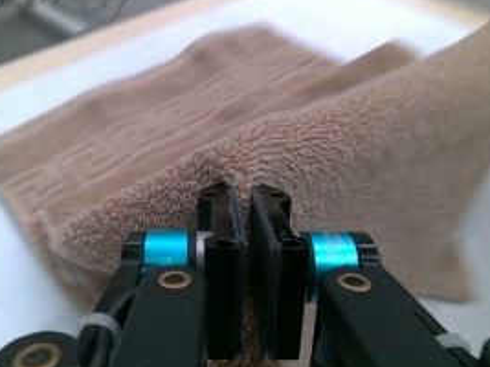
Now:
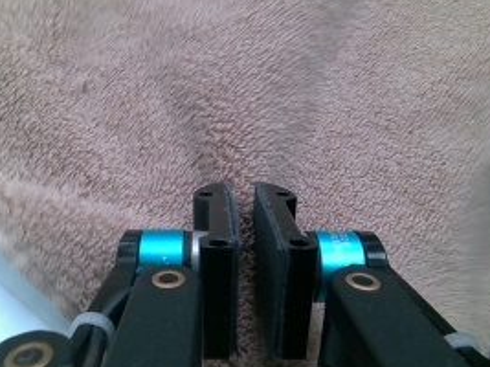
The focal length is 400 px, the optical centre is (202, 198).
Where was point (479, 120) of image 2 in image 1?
out of view
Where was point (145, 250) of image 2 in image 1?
moved
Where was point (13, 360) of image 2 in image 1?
on the gripper
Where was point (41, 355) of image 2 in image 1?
on the gripper
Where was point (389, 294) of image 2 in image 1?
on the gripper
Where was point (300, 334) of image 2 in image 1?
on the gripper
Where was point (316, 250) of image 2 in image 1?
on the gripper
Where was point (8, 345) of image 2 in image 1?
on the gripper
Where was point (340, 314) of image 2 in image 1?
on the gripper
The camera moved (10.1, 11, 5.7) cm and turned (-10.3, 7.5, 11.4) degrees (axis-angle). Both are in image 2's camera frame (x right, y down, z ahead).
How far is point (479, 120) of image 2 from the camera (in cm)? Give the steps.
Same point in image 1: out of view, so can't triangulate
Depth ≈ 17.2 cm
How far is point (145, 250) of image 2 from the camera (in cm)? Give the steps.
Same point in image 1: it moved, so can't triangulate
Depth ≈ 8.3 cm
